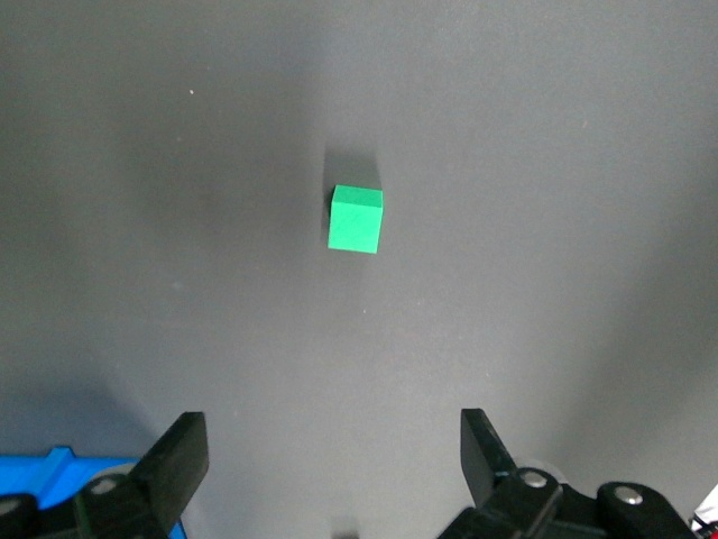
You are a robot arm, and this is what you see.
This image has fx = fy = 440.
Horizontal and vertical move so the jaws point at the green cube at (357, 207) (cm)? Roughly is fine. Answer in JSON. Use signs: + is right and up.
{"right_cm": 1, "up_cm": 10}
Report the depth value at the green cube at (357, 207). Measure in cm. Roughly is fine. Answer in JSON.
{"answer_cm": 29}
